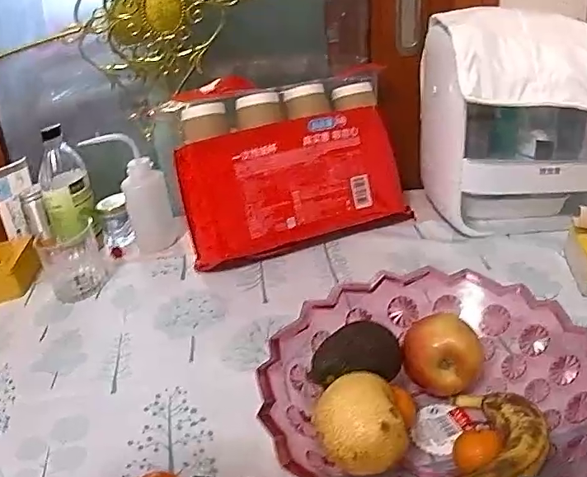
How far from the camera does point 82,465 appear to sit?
1.241ft

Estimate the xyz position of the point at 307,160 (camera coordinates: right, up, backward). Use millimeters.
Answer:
(15, 97, -618)

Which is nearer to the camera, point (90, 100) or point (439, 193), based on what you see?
point (439, 193)

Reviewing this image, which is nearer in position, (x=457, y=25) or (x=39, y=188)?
(x=457, y=25)

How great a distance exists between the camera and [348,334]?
1.247 ft

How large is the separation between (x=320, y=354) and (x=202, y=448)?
0.129 m

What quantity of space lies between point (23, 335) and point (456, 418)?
0.508 metres

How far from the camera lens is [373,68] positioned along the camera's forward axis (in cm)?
66.7

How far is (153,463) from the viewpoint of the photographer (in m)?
0.376

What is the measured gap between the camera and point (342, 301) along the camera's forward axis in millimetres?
442

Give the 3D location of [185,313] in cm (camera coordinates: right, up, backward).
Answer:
(-12.3, -8.1, -55.6)

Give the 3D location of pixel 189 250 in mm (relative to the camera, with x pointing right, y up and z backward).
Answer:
(-144, -12, -689)

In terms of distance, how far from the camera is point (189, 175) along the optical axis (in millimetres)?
588

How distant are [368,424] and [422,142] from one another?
492mm

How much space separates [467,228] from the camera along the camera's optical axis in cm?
63.3

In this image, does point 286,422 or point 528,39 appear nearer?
point 286,422

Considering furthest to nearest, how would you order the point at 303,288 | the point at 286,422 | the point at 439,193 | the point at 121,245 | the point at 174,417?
the point at 121,245
the point at 439,193
the point at 303,288
the point at 174,417
the point at 286,422

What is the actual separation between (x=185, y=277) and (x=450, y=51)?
0.416m

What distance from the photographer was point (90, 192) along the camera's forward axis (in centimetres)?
70.0

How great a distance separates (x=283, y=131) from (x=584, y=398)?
44.3 cm

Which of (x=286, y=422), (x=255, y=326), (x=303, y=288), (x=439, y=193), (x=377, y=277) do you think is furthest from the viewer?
(x=439, y=193)

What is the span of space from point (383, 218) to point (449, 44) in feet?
0.884

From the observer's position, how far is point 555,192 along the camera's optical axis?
59.2 cm
